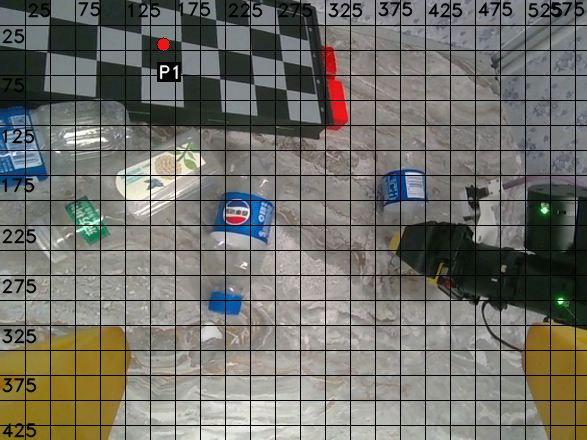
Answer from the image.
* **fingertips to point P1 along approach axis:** 37.2 cm
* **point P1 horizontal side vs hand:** Left
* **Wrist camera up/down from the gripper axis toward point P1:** Up
